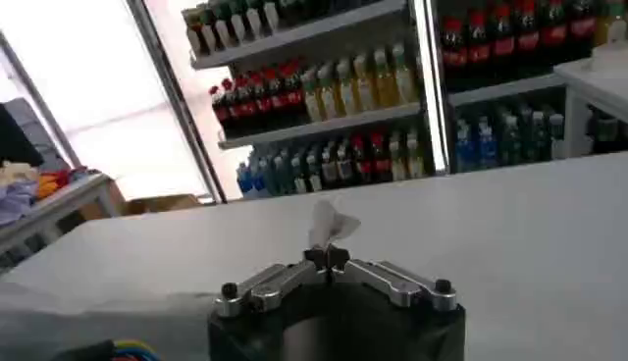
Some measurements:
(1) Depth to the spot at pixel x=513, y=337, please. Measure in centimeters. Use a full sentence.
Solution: The spot at pixel x=513, y=337 is at a depth of 26.0 centimeters.
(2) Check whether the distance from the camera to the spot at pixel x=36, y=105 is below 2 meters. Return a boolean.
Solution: false
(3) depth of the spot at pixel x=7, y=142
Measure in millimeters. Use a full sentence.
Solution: The z-distance from the camera to the spot at pixel x=7, y=142 is 1262 millimeters.
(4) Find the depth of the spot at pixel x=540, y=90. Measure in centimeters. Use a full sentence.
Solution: Measured from the camera, the spot at pixel x=540, y=90 is 123.2 centimeters away.
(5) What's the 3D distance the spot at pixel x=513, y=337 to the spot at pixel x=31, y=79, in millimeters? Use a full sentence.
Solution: The direct distance between the spot at pixel x=513, y=337 and the spot at pixel x=31, y=79 works out to 3283 millimeters.
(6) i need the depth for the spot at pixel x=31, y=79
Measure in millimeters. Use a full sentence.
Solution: The range from the camera to the spot at pixel x=31, y=79 is 2412 millimeters.
